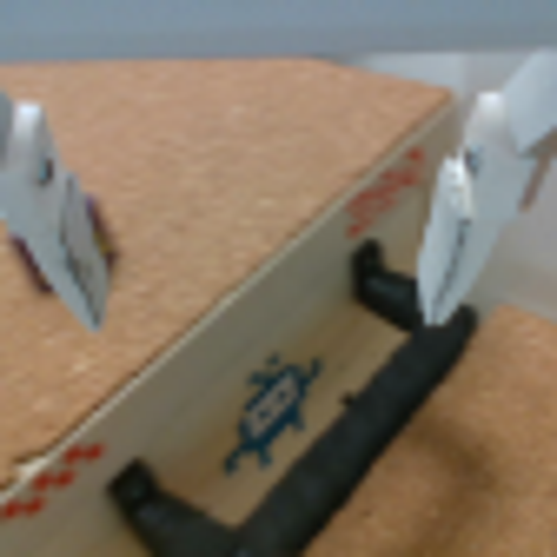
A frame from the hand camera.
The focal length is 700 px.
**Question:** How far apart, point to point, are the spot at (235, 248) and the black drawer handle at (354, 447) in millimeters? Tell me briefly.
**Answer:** Roughly 118 millimeters.

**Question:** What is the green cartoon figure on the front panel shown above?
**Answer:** The figure is blue, not green.

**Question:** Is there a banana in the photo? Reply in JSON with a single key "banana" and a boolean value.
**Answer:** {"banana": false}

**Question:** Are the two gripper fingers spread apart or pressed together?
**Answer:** The gripper fingers are spread apart.

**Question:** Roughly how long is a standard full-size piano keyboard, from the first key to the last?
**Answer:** A standard 88-key piano keyboard is roughly 1.2 metres long.

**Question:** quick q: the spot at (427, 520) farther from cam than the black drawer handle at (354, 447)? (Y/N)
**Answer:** Y

